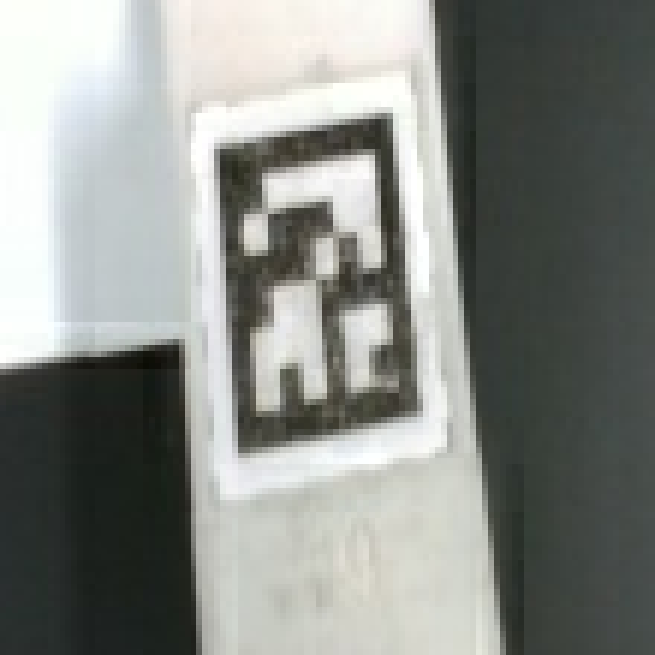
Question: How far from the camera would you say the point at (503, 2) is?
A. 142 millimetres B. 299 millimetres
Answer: A.

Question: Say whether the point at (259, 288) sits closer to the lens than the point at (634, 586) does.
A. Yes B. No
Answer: A.

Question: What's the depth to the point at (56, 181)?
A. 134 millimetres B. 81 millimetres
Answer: A.

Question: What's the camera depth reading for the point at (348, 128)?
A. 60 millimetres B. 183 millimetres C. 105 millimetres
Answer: C.

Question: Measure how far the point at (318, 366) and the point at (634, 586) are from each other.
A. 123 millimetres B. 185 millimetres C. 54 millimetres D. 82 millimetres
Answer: C.

